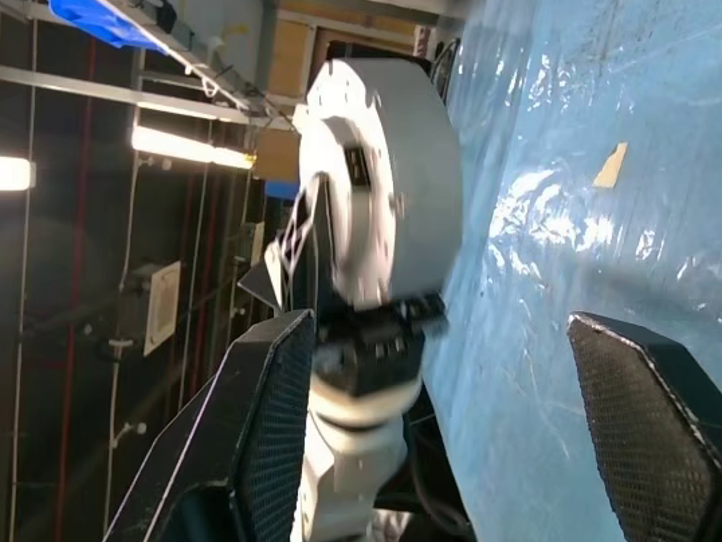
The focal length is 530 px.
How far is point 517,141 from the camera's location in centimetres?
47.1

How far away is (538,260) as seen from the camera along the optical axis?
14.67 inches

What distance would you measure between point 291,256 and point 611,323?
0.113 m

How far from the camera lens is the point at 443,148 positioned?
138 mm

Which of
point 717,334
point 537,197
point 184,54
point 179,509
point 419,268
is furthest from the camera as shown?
point 184,54

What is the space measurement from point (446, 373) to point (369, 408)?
360mm

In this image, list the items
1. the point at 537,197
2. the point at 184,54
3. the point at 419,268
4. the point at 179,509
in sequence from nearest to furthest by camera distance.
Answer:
the point at 179,509 < the point at 419,268 < the point at 537,197 < the point at 184,54

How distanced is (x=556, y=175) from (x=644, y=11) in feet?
0.381

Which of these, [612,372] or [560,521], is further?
[560,521]

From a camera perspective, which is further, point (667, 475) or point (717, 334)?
point (717, 334)

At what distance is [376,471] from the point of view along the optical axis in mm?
288

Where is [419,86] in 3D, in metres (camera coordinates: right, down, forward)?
(0.016, -0.049, 0.142)

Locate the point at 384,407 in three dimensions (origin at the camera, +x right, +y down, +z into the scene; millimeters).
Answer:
(11, 65, 252)

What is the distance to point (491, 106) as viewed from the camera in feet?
1.935

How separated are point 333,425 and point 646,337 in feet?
0.661

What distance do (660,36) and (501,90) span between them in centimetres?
30.6

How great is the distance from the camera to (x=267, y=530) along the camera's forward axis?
0.069 m

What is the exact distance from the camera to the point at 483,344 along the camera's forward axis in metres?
0.474

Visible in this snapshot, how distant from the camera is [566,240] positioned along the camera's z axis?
331 millimetres

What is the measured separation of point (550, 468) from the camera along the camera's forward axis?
0.974 ft

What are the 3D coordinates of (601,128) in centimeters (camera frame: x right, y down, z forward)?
(14.3, -8.5, 31.1)

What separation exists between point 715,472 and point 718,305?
0.516ft

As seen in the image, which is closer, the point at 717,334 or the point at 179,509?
the point at 179,509
